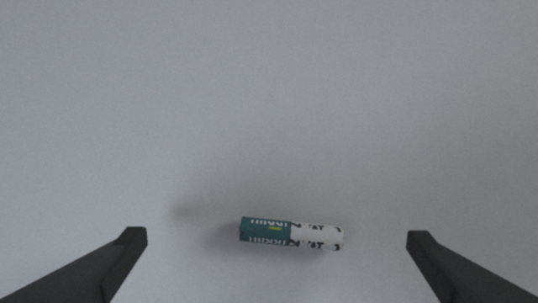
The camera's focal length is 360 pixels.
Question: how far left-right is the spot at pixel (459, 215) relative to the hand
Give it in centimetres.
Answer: Right by 8.3 cm.

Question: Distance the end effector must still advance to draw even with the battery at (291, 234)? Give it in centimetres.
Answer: 1.1 cm.

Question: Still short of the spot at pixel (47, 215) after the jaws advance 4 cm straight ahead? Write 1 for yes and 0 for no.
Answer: 0

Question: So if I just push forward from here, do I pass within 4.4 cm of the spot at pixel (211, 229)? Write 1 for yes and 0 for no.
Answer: 1

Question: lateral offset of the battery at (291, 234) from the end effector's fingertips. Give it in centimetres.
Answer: Right by 0.6 cm.

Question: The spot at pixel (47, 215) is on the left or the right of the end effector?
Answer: Left.

